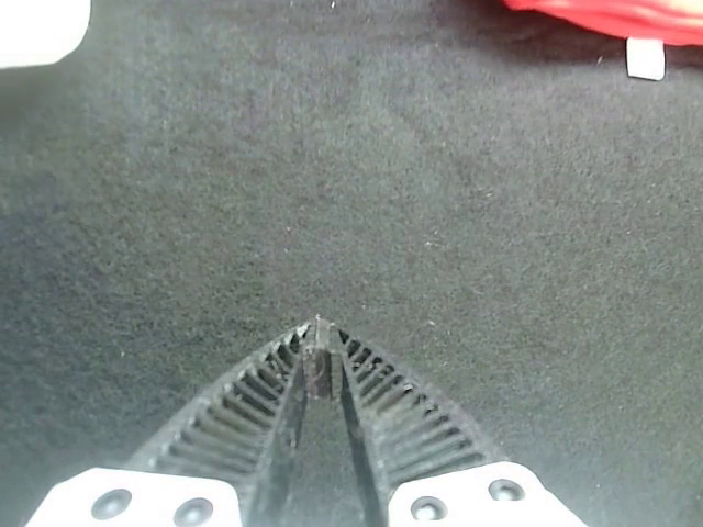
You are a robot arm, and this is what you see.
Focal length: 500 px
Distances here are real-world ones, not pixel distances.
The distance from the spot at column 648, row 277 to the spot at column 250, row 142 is 14.6 centimeters.
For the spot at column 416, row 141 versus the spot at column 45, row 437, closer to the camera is the spot at column 45, row 437.
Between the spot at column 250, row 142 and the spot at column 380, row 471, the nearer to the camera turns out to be the spot at column 380, row 471.
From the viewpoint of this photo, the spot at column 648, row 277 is 17.8 centimeters away.
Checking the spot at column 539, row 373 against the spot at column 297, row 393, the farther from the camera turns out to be the spot at column 539, row 373.
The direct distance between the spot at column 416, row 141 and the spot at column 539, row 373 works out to 8.7 centimeters.
